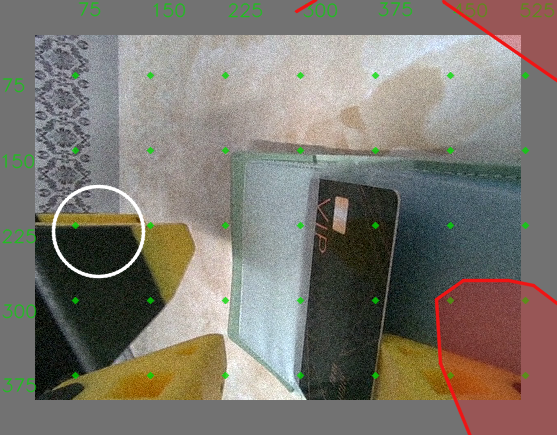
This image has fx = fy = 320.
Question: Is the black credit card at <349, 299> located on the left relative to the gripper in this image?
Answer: No.

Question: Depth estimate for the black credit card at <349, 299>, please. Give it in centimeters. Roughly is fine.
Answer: Approx. 9 cm.

